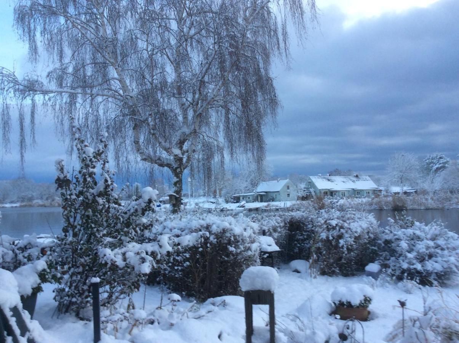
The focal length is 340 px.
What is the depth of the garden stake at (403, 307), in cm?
324.4
